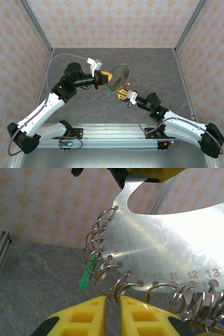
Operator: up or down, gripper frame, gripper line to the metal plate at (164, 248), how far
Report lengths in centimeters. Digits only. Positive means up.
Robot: 3.5
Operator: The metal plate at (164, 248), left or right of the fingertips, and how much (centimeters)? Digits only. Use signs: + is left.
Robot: -3.2
